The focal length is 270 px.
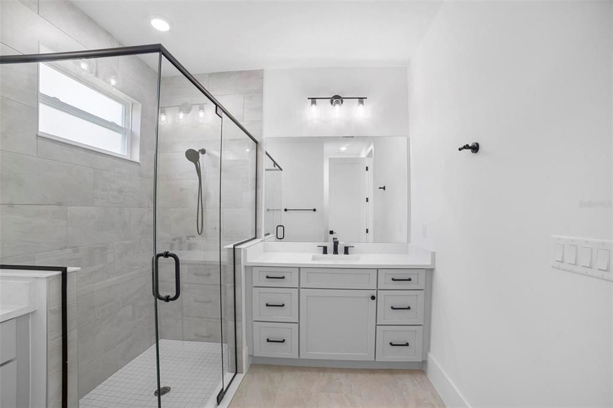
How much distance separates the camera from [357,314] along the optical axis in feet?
7.10

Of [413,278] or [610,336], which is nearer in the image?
[610,336]

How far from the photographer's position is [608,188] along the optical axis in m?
0.78

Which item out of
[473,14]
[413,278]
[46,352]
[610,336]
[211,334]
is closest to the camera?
[610,336]

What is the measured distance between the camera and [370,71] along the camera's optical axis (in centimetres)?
266

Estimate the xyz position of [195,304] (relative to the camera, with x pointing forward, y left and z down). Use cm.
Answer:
(158, 65, 59)

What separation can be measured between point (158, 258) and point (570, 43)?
178 centimetres

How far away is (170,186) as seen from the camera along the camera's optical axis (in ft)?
4.32

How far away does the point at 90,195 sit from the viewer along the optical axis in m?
1.70

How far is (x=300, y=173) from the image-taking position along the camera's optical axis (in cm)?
274

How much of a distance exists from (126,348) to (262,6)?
7.84 feet

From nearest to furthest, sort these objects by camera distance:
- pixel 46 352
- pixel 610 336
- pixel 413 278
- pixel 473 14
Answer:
pixel 610 336 < pixel 46 352 < pixel 473 14 < pixel 413 278

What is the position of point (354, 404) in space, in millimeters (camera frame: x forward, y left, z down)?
(1819, -319, 1343)

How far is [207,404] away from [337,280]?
118 cm

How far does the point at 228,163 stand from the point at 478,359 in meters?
1.95

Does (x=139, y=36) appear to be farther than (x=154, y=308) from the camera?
Yes

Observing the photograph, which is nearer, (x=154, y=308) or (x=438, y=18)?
(x=154, y=308)

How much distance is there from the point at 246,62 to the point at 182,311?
7.29 ft

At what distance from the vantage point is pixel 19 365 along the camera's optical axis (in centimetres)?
115

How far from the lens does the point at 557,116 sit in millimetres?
945

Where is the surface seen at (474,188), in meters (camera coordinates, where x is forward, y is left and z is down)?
(1.48, -0.91, -0.08)

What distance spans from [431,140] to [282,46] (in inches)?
57.9

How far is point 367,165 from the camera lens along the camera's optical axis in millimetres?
2701
